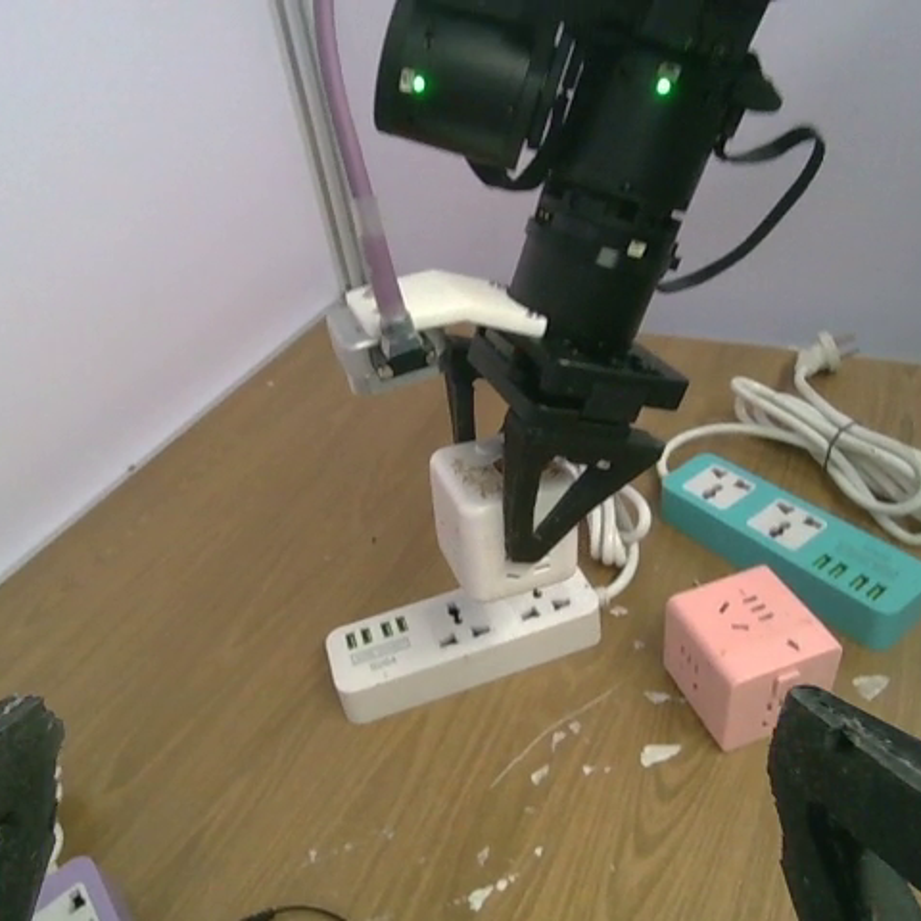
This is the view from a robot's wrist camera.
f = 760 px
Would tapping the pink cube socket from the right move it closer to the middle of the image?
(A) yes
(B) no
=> A
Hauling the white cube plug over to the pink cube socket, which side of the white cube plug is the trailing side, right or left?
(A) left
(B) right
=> A
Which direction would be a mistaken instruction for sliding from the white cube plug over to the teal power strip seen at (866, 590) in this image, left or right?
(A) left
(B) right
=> A
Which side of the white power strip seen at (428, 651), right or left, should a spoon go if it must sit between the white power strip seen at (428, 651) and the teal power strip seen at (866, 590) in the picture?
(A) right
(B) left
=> A
